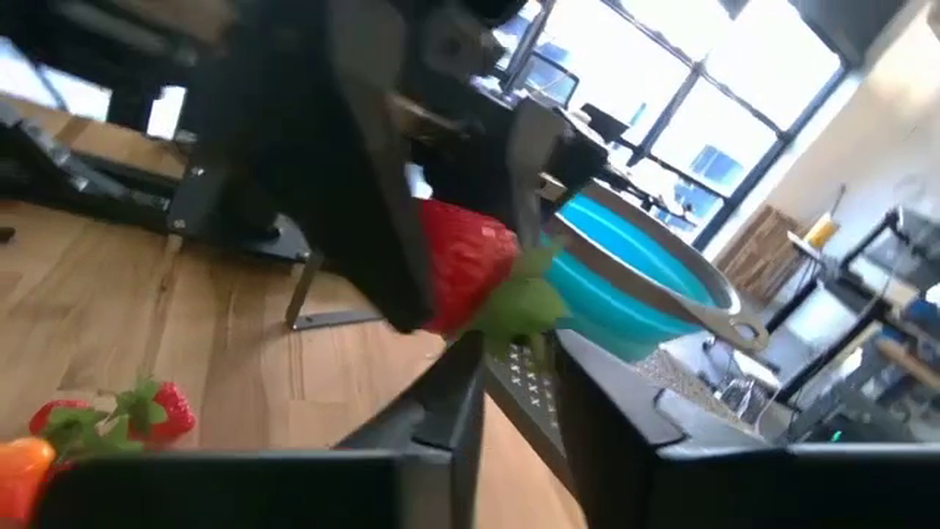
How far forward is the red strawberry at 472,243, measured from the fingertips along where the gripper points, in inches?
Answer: 0.3 in.
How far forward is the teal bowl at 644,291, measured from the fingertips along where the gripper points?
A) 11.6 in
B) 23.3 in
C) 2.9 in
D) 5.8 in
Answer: D
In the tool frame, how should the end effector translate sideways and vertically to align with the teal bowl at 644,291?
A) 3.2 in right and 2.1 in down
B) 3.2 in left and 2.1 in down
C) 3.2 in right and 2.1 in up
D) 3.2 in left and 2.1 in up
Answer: A
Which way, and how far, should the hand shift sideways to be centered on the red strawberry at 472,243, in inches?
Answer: 0.5 in left.
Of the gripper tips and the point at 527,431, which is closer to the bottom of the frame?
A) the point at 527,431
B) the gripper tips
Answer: A
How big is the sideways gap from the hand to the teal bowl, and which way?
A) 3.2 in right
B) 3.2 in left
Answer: A
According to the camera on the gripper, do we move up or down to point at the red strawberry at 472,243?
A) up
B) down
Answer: A
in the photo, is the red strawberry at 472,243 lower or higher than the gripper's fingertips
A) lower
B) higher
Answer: B
